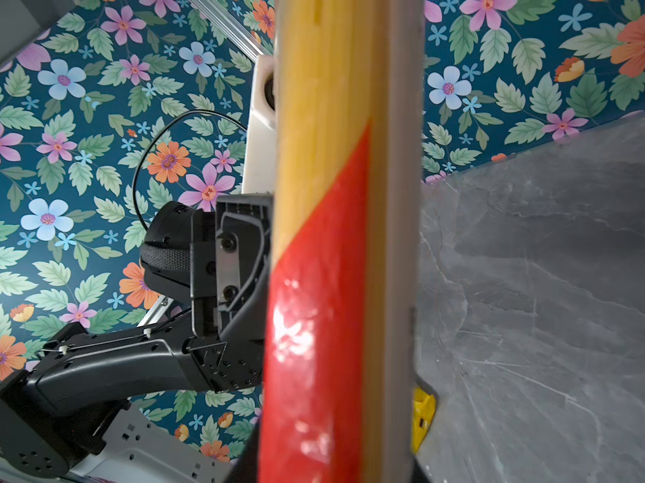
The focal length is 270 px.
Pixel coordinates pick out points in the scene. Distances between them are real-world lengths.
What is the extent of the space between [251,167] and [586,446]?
14.38 inches

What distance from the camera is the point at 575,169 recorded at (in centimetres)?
41.5

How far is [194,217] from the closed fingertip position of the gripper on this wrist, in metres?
0.114

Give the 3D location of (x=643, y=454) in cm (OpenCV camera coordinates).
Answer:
(25.9, 16.3, 22.0)

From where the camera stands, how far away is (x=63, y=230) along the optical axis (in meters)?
0.616

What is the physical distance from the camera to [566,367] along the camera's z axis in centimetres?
29.0

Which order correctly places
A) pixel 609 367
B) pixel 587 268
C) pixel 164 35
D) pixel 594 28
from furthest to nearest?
pixel 164 35, pixel 594 28, pixel 587 268, pixel 609 367

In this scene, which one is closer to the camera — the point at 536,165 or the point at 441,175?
the point at 536,165

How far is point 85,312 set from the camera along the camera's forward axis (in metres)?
0.627

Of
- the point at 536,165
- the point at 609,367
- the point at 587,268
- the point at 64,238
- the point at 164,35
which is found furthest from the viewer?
the point at 164,35

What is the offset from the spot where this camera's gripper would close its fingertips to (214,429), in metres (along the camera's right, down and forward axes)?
(-0.278, 0.408, 0.618)

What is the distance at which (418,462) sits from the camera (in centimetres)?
7.0

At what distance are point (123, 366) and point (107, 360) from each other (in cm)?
1.7

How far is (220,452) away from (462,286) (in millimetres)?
714

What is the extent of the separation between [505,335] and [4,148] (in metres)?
1.002

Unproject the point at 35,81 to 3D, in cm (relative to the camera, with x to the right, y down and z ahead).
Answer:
(-64.5, -33.8, 60.5)

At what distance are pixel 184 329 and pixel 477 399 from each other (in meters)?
0.353

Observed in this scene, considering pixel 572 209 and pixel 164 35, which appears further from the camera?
pixel 164 35

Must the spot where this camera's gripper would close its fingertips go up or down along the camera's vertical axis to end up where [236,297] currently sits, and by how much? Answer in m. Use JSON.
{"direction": "up", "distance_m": 0.022}

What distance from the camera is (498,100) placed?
0.508 metres

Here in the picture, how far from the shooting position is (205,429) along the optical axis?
2.317 ft

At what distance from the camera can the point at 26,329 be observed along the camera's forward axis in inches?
23.29

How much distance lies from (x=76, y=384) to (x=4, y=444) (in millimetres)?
85

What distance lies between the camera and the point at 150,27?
0.685 meters

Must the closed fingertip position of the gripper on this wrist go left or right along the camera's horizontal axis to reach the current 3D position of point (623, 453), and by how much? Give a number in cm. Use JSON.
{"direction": "right", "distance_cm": 25.2}

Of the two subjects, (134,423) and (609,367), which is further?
(134,423)

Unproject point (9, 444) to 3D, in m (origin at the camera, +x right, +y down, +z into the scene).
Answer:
(-0.293, 0.177, 0.262)
